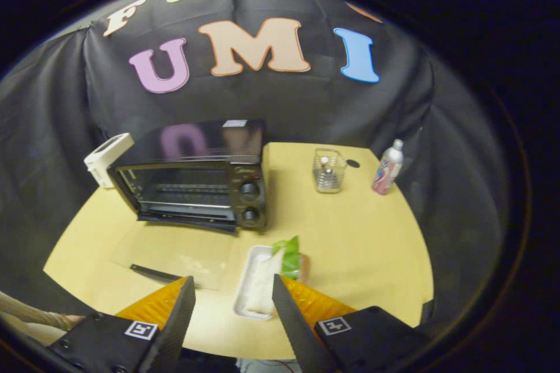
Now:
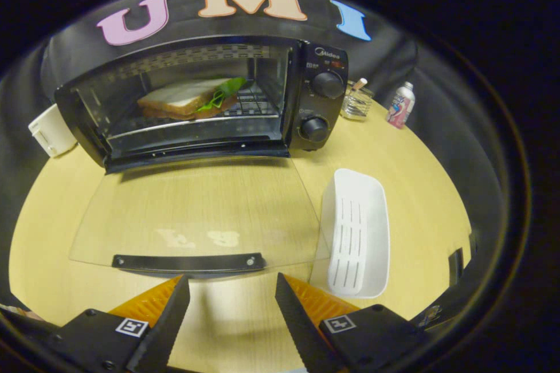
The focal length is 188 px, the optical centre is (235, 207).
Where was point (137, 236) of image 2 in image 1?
[146, 258]
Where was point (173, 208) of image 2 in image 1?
[168, 248]
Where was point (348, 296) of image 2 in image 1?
[237, 320]
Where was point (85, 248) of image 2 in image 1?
[117, 257]
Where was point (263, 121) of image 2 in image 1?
[226, 206]
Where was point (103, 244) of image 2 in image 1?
[128, 256]
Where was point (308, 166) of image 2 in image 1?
[253, 238]
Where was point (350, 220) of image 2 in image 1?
[257, 277]
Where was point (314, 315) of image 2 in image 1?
on the gripper
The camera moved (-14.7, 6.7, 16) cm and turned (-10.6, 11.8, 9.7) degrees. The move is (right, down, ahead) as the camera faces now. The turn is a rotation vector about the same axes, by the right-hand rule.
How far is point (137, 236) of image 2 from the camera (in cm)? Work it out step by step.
Match in image 1: (146, 258)
Lens distortion: too large to triangulate
Depth ≈ 21.0 cm
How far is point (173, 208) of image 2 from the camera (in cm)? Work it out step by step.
Match in image 1: (168, 248)
Lens distortion: too large to triangulate
Depth ≈ 23.0 cm
